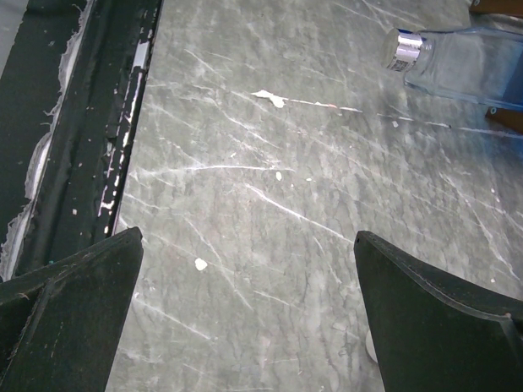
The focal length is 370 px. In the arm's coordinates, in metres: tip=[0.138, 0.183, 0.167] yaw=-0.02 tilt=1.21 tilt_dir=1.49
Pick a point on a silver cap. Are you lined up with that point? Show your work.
Silver cap: at (404, 41)
Spot straight below the gripper: (219, 281)
Gap right in the image ≈ 0.142 m
Gap up in the image ≈ 0.192 m
Image right, in the arm's axes = (cos(yaw), sin(yaw)) = (cos(-0.02), sin(-0.02)) = (1.000, -0.020)
Image up, in the arm's axes = (-sin(yaw), cos(yaw)) = (0.020, 1.000)
Move = gap right × image right + gap up × image up = 0.142 × (1.000, -0.020) + 0.192 × (0.020, 1.000) = (0.146, 0.189) m
Target = tip + move = (0.138, 0.183) + (0.146, 0.189) = (0.284, 0.372) m
Length of the move = √(0.146² + 0.189²) = 0.239 m
Lined up (within 0.02 m)? 0.239 ≥ 0.02, so no
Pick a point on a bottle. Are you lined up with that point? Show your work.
Bottle: at (483, 65)
Spot straight below the gripper: (219, 281)
Gap right in the image ≈ 0.216 m
Gap up in the image ≈ 0.179 m
Image right, in the arm's axes = (cos(yaw), sin(yaw)) = (cos(-0.02), sin(-0.02)) = (1.000, -0.020)
Image up, in the arm's axes = (-sin(yaw), cos(yaw)) = (0.020, 1.000)
Move = gap right × image right + gap up × image up = 0.216 × (1.000, -0.020) + 0.179 × (0.020, 1.000) = (0.220, 0.175) m
Target = tip + move = (0.138, 0.183) + (0.220, 0.175) = (0.358, 0.358) m
Length of the move = √(0.220² + 0.175²) = 0.281 m
Lined up (within 0.02 m)? 0.281 ≥ 0.02, so no
